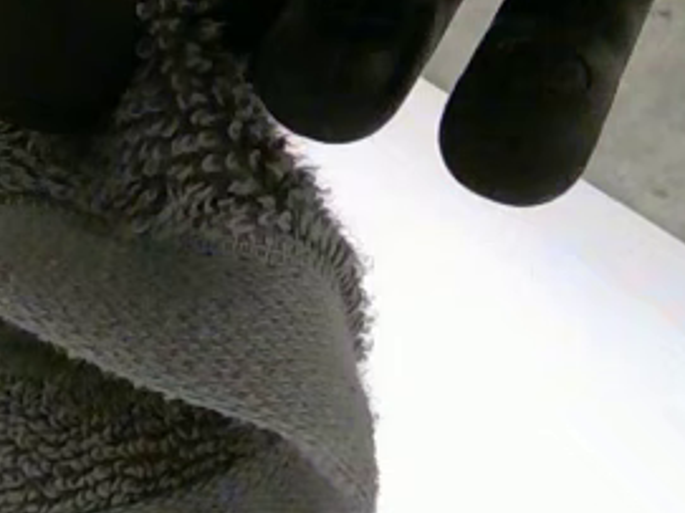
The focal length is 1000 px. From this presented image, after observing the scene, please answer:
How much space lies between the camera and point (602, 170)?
0.658 metres

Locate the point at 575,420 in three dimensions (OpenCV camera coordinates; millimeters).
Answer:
(76, 54, 347)

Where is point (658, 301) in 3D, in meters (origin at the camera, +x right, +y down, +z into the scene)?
(0.153, 0.022, 0.517)

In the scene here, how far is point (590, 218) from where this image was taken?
585mm

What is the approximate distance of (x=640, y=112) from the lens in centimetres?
64.2

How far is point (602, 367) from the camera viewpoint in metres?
0.403

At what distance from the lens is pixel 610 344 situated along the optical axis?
1.402ft

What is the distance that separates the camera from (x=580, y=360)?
0.396 m

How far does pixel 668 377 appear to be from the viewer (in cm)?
43.3

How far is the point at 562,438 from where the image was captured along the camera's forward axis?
33.1 centimetres

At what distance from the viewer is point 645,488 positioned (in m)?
0.335

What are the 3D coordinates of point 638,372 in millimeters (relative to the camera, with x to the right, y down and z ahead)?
(116, 46, 420)
